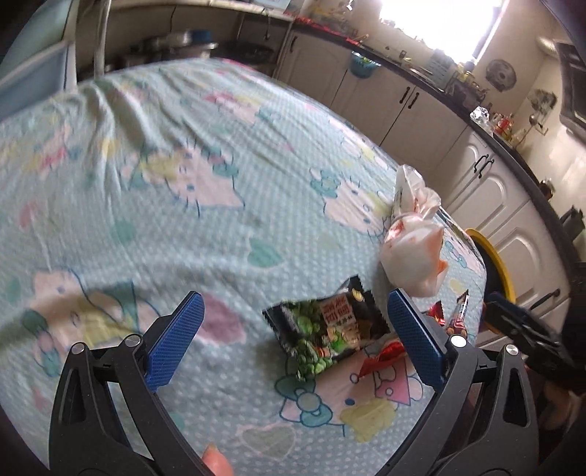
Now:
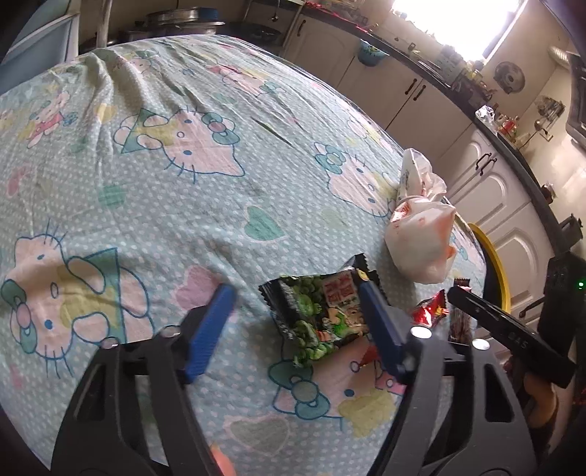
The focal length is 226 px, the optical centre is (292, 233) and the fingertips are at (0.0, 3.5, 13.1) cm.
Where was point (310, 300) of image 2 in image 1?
[309, 321]
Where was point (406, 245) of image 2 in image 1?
[400, 263]
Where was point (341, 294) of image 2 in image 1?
[337, 314]
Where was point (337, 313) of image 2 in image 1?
[335, 331]
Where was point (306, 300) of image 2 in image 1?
[306, 321]
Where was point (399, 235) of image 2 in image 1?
[392, 255]
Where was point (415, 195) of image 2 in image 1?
[409, 212]
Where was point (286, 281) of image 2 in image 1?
[287, 305]
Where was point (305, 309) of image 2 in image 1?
[305, 329]
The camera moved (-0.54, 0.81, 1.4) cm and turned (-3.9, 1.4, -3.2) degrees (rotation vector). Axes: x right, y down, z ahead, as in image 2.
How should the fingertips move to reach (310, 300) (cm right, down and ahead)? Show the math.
Match in image 1: (309, 321)
Lens distortion: small
With the camera's turn undone = (309, 321) rotated by (3.9, -1.4, 3.2) degrees = (299, 304)
Disparity in x = 299 − 310 = -11 px
Pixels from centre = 299 − 292 = 7 px
Depth = (focal length × move right − pixels from centre × move ahead) / disparity = (226 × (-0.54) − 7 × 1.4) / (-11) = (-122.04 − 9.8) / (-11) = -131.84 / (-11) = 12.0 cm
Right of the camera = (x − centre x) × depth / focal length = (310 − 292) × 12.0 / 226 = 1.0 cm
Down from the camera = (y − centre y) × depth / focal length = (300 − 233) × 12.0 / 226 = 3.6 cm
Offset = (right, down, depth) − fingertips = (1.0, 3.6, 12.0) − (0.0, 3.5, 13.1) = (1.0, 0.1, -1.1) cm
If I closed now, would that point be between the fingertips? yes
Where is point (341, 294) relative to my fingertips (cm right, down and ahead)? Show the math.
Match in image 1: (337, 314)
Lens distortion: too large to triangulate
Estimated depth ≈ 12.9 cm
Right of the camera ≈ 2.9 cm
Down from the camera ≈ 3.7 cm
Offset = (right, down, depth) − fingertips = (2.9, 3.7, 12.9) − (0.0, 3.5, 13.1) = (2.9, 0.2, -0.2) cm
If I closed now, would that point be between the fingertips? maybe
